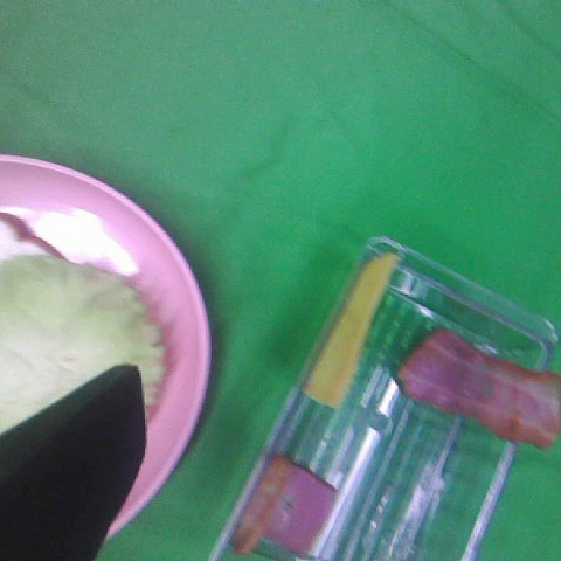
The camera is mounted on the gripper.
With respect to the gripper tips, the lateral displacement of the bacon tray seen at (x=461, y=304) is 0.064 metres right.
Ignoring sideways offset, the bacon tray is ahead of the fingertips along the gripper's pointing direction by 0.230 metres.
